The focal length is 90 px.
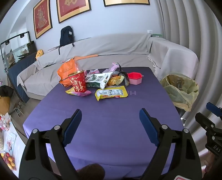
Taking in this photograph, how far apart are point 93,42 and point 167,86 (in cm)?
107.6

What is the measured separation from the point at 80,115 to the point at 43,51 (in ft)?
7.502

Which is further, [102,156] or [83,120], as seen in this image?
[83,120]

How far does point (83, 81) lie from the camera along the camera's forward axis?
331 mm

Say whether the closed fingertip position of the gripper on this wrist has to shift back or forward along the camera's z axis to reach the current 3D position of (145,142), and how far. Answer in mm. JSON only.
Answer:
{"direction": "forward", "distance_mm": 24}

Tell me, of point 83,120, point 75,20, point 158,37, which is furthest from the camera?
point 75,20

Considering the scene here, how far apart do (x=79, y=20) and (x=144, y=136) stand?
1.654 m

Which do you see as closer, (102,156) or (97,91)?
(102,156)

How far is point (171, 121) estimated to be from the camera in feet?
0.595

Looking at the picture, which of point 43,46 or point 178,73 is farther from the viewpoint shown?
point 43,46

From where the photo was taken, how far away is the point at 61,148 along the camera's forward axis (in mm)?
43

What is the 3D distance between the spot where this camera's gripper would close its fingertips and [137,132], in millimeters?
113

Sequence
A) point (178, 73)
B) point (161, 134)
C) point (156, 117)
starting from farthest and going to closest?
point (178, 73), point (156, 117), point (161, 134)

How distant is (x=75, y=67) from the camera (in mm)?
379

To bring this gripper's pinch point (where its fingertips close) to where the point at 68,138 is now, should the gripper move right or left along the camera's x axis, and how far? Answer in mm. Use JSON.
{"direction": "left", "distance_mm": 40}

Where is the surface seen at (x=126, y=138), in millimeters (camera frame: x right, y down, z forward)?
(38, 119, 173)

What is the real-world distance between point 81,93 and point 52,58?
1.510 meters

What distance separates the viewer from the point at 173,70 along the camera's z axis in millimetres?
457

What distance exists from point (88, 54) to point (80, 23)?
0.635 m

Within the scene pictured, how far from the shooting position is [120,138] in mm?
177

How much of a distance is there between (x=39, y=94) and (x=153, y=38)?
5.565 ft

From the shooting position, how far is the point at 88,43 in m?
1.066

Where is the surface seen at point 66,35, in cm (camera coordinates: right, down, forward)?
(-73.3, -90.2, 109.4)

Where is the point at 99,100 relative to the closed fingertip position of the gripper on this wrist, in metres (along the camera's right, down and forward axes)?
(-0.038, 0.008, 0.176)

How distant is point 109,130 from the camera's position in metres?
0.198

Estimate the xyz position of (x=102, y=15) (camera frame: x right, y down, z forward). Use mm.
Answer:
(-125, -1139, 966)

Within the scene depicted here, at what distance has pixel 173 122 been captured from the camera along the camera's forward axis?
0.581ft
